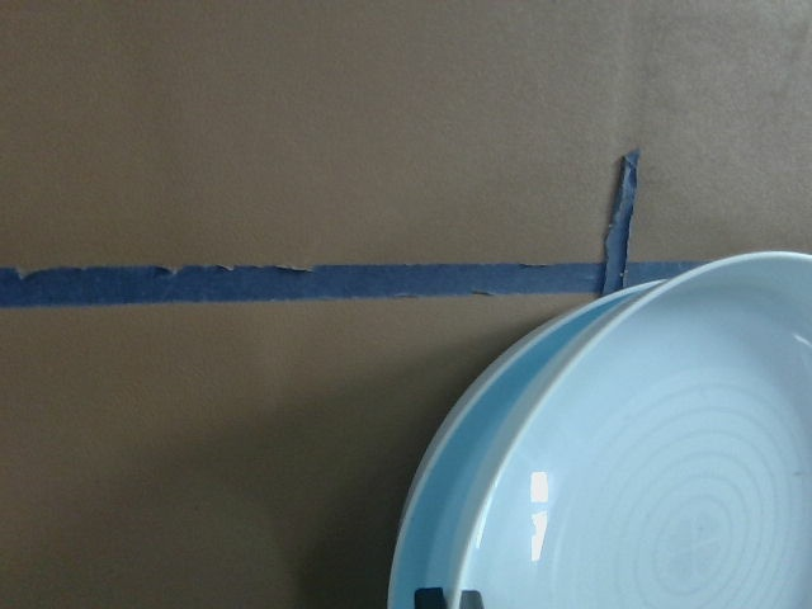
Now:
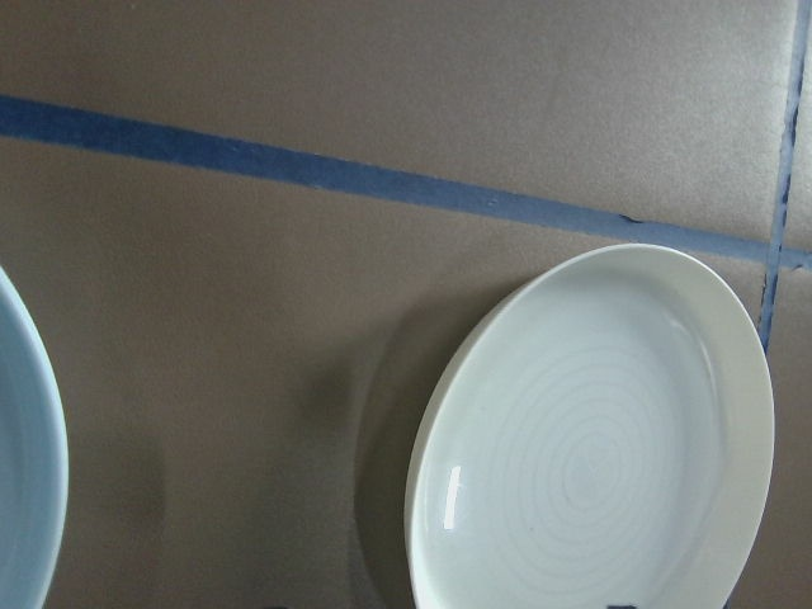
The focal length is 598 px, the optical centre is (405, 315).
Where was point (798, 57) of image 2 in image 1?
out of view
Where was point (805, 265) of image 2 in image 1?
out of view
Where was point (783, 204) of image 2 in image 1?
out of view
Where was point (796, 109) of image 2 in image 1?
out of view
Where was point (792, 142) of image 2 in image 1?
out of view
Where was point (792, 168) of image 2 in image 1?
out of view
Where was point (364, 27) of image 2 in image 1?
out of view
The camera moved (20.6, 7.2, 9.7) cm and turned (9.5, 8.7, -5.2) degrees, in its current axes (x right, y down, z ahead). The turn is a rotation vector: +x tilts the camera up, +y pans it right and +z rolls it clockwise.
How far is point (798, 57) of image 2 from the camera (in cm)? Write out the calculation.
In image 1: out of view, so can't triangulate
Depth: about 28.7 cm
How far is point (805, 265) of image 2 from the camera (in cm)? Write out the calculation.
In image 1: out of view, so can't triangulate
Depth: about 30.1 cm
